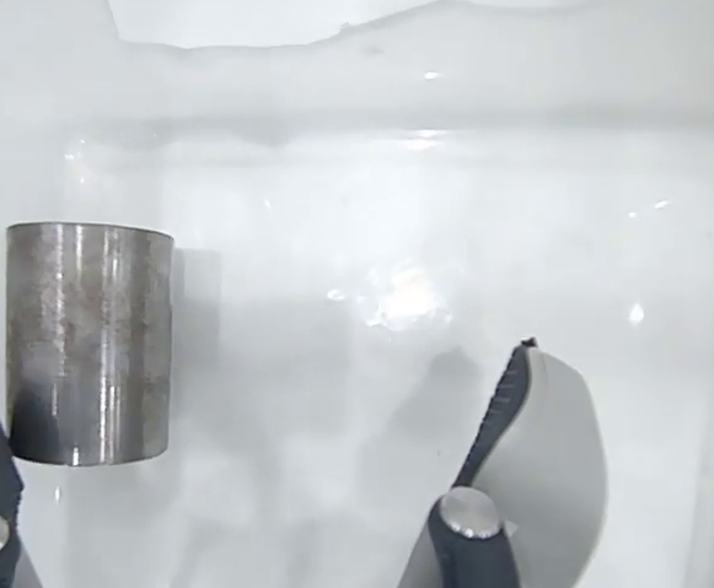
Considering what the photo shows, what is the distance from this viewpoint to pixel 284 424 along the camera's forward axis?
5.81 inches

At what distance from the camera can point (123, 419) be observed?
11.6 cm

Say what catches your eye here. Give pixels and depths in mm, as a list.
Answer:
- metal cylinder (91, 345): 113 mm

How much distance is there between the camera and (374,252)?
14.9 cm

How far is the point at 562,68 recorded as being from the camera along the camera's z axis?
0.15 meters

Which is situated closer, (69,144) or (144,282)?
(144,282)

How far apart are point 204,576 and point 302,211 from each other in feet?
0.33

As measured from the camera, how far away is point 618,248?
14.8 centimetres

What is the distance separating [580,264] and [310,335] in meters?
0.07

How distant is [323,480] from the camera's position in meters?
0.15

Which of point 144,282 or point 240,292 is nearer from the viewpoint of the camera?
point 144,282

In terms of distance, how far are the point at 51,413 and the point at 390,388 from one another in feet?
0.26

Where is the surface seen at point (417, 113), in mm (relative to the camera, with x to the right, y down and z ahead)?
(13, -43, 149)

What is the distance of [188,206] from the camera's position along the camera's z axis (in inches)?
5.88

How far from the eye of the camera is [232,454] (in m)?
0.15

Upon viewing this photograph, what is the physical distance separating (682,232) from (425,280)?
5.9 centimetres

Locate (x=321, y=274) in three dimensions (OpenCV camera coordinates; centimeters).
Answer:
(-1.0, -0.5, 14.9)

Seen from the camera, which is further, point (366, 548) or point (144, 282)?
point (366, 548)
